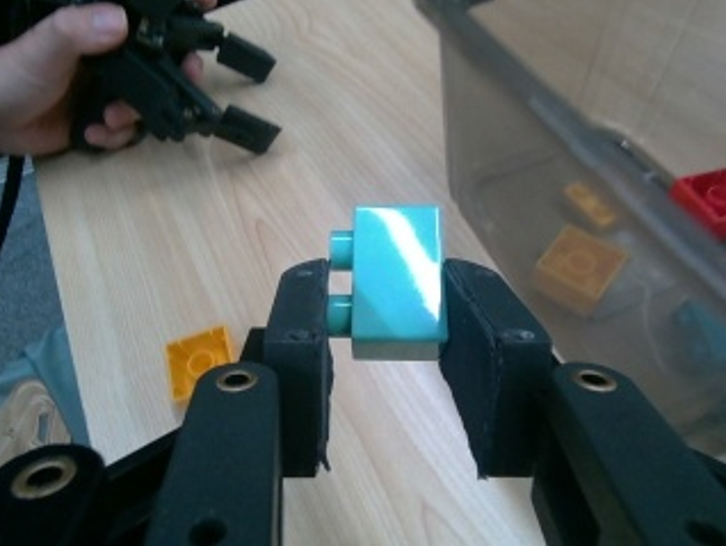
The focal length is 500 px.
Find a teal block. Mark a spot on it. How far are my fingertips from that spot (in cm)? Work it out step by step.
Where the fingertips would meet: pixel (384, 300), depth ≈ 11.2 cm
Teal block: pixel (391, 314), depth ≈ 9.3 cm
Forward = object depth - fingertip depth = 9.3 - 11.2 = -1.9 cm
Right of the fingertips ≈ 0.0 cm
Down from the fingertips ≈ 0.1 cm
Straight-line distance = √(forward² + right² + down²) = √((-1.9)² + 0.0² + 0.1²) = 1.9 cm
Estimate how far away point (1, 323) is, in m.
1.084
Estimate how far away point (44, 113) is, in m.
0.322
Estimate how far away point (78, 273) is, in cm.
30.5
